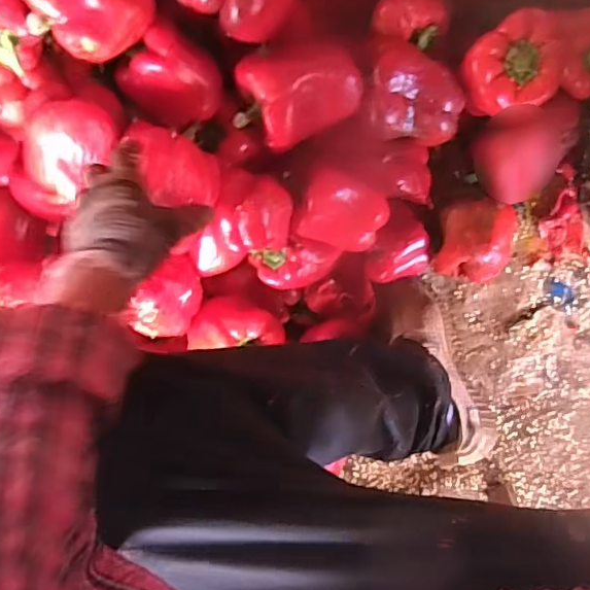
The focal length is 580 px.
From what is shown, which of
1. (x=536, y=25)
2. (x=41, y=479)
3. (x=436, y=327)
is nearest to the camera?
(x=41, y=479)

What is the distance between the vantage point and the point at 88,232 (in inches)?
18.37

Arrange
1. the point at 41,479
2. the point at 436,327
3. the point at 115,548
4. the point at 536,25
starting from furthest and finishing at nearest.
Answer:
the point at 436,327 → the point at 536,25 → the point at 115,548 → the point at 41,479

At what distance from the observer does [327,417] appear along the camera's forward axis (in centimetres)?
52.7

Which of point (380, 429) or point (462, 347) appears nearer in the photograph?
point (380, 429)

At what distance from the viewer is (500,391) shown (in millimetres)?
720

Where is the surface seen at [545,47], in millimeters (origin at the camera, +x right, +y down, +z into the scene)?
(250, -246, 571)

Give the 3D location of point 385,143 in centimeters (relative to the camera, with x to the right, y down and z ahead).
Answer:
(9.6, -15.5, 60.6)

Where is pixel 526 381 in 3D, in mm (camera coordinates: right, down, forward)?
(301, 112, 714)

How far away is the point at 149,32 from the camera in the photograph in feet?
1.914

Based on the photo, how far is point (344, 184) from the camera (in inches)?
24.06

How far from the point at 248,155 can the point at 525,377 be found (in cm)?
43.4

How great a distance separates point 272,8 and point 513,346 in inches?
18.42

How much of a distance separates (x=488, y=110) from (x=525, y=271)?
0.214 m

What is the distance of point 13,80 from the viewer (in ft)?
1.926

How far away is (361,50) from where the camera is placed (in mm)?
574

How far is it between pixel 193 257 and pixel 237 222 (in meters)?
0.098

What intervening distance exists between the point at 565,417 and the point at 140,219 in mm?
571

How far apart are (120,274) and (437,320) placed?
39.8cm

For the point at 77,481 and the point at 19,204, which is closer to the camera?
the point at 77,481

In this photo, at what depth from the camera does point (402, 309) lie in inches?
27.80

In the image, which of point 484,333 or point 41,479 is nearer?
point 41,479

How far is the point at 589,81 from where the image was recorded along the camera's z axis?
0.607 metres
